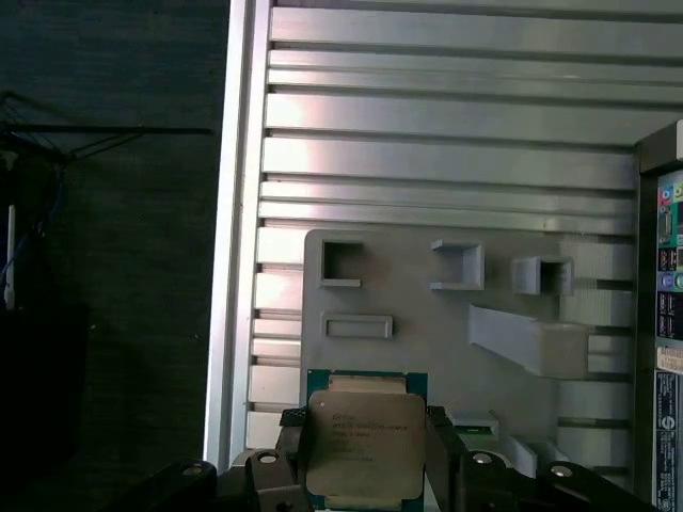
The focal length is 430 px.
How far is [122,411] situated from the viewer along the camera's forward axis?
3.896 ft

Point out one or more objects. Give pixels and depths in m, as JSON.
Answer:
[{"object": "bench", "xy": [447, 160], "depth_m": 0.370}, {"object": "cpu", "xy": [367, 449], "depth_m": 0.152}, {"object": "grey tray", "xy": [427, 353], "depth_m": 0.356}]

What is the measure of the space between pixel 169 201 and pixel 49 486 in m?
0.882

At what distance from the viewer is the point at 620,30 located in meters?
0.371

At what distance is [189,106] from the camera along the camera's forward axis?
1237 mm

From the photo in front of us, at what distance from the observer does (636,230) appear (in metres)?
0.352

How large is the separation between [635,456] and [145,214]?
4.029 feet

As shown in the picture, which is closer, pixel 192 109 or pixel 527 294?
pixel 527 294

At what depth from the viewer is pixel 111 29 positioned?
1.261 m

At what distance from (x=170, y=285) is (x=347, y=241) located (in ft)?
3.324

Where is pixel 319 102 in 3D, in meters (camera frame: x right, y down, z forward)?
(-0.017, -0.139, 0.374)

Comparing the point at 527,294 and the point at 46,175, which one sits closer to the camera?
the point at 527,294

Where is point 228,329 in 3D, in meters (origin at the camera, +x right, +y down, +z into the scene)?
(-0.096, 0.059, 0.367)

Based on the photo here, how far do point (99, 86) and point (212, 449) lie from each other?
127.7 cm

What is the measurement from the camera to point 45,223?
1194mm

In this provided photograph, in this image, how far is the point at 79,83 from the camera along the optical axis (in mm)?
1256

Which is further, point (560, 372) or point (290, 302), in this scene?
point (290, 302)

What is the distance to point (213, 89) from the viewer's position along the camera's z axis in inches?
48.61
